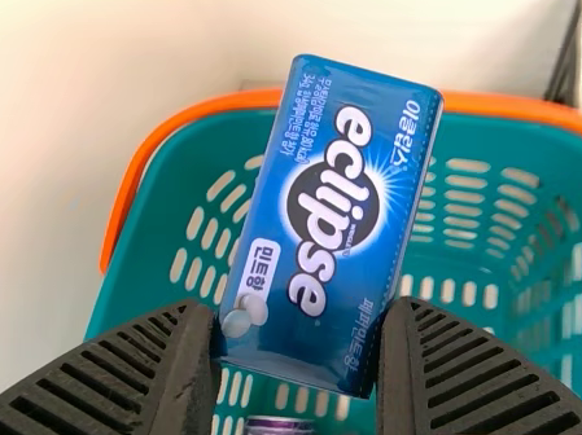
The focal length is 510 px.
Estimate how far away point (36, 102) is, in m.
0.309
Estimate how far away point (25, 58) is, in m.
0.297
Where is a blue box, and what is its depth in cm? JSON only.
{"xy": [313, 276], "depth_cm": 11.6}
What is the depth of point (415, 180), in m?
0.119
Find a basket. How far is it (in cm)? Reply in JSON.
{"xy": [532, 242], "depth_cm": 34.7}
